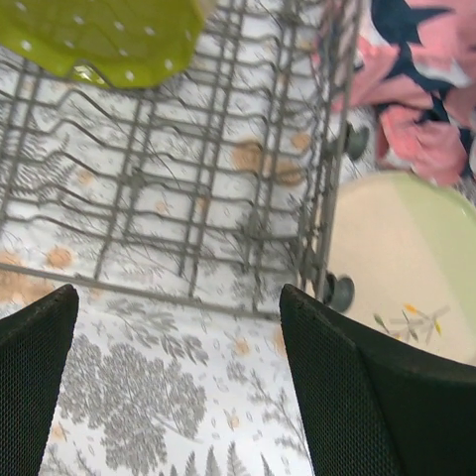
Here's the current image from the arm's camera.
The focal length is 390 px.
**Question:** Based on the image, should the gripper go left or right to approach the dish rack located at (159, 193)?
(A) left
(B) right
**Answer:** (A)

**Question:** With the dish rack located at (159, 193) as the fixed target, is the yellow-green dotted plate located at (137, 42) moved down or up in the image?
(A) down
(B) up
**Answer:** (A)

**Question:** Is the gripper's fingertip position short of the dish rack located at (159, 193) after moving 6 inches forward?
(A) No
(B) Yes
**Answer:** (B)

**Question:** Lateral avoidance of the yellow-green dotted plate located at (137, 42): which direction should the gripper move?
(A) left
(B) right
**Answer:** (B)

